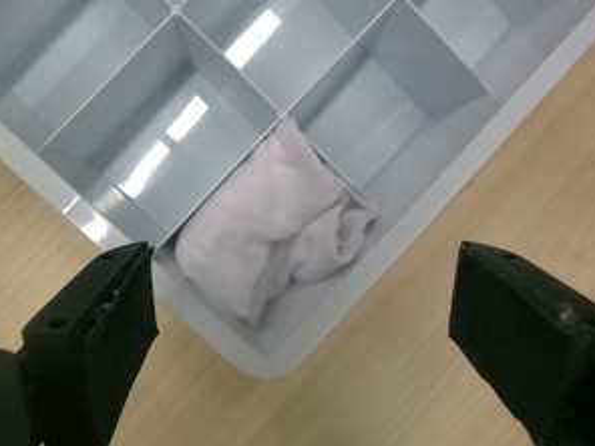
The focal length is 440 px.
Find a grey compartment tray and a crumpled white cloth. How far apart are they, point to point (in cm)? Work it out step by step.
Grey compartment tray: at (278, 362), depth ~ 15.6 cm
Crumpled white cloth: at (278, 226), depth ~ 18.1 cm
Difference in the image plane ~ 5.0 cm
Depth difference = 18.1 - 15.6 = 2.5 cm
Distance = sqrt(difference in the image plane**2 + depth difference**2) = sqrt(5.0**2 + 2.5**2) = 5.6 cm
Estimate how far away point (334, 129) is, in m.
0.233
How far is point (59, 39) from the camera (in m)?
0.216
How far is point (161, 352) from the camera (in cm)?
23.2
